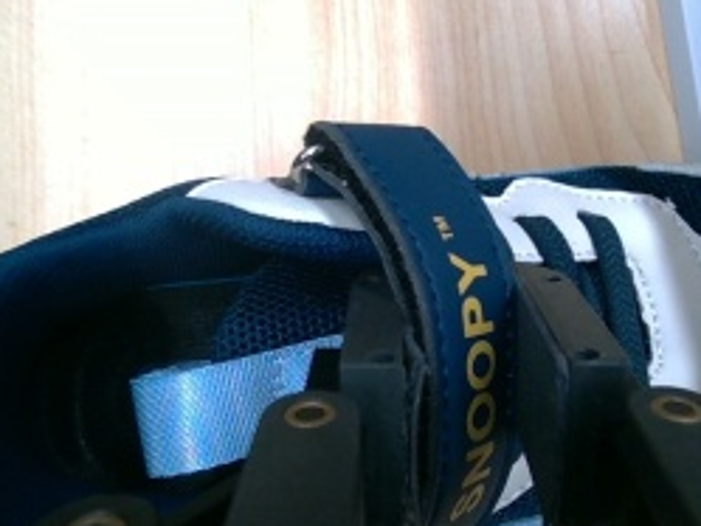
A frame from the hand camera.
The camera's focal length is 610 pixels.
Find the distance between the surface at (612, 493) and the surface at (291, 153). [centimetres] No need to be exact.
15 cm
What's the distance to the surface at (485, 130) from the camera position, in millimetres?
198 mm
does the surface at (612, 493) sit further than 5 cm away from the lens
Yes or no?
Yes
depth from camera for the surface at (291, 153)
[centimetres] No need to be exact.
20 cm
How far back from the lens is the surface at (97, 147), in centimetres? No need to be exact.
20 cm
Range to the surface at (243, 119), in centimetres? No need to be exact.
20 cm
